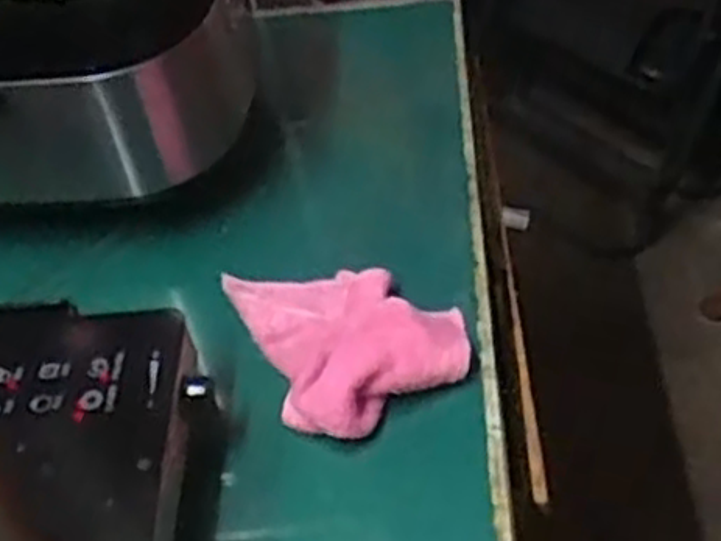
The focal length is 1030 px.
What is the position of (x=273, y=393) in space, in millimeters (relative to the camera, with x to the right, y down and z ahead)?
(-67, 94, 805)

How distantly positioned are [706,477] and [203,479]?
1092mm

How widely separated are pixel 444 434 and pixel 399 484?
0.05 metres

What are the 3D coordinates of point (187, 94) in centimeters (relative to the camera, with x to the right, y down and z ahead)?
(-14.4, -14.8, 85.5)

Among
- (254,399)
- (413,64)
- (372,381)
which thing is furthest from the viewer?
(413,64)

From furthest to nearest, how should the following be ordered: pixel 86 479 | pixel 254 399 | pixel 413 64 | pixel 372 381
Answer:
pixel 413 64
pixel 254 399
pixel 372 381
pixel 86 479

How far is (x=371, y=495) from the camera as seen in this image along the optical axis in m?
0.70

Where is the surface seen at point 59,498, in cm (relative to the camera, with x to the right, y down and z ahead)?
(-18.4, 13.8, 65.2)

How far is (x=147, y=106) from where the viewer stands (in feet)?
2.69

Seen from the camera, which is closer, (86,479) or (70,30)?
(86,479)

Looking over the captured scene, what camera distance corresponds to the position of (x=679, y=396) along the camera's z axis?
68.78 inches

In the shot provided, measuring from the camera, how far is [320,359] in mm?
751

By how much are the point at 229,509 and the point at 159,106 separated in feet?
1.05

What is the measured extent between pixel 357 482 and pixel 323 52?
2.196 ft

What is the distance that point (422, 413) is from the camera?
28.94 inches

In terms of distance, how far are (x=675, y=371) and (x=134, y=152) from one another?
122.8cm

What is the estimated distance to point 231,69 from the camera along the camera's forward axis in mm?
928

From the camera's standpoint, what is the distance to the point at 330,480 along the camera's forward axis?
2.339 ft

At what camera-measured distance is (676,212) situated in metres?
2.10

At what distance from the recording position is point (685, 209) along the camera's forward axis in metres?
2.09

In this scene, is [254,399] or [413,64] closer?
[254,399]

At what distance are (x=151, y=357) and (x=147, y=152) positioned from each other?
0.21 metres
